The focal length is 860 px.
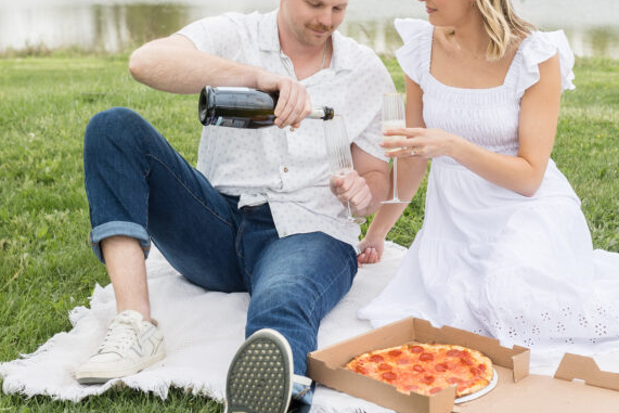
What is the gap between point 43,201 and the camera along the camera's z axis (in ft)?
17.0

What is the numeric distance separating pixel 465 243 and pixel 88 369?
1545 mm

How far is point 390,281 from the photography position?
373 cm

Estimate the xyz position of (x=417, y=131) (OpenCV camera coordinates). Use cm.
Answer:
(39, -27, 304)

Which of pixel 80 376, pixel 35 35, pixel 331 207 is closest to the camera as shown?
pixel 80 376

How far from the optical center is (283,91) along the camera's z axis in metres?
2.95

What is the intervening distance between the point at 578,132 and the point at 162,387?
495 cm

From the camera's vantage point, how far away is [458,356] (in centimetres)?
298

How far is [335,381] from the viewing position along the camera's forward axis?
2.84 m

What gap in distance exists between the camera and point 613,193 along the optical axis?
5.07 m

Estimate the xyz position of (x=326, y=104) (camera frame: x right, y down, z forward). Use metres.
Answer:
(0.07, -0.43, 3.60)

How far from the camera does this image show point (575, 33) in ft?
70.4

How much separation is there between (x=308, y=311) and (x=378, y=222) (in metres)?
1.05

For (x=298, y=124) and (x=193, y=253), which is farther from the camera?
(x=193, y=253)

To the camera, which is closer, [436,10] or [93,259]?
[436,10]

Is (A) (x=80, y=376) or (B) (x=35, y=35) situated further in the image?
(B) (x=35, y=35)

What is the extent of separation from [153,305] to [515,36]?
1931 millimetres

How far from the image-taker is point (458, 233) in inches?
141

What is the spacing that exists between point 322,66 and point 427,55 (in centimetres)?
47

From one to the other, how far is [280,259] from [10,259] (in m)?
1.59

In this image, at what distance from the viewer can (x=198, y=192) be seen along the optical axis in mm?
3446

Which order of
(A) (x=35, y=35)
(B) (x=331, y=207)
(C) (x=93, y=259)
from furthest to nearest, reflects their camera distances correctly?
(A) (x=35, y=35) > (C) (x=93, y=259) > (B) (x=331, y=207)

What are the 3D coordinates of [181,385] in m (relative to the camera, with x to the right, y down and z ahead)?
(-0.42, 0.59, 2.93)
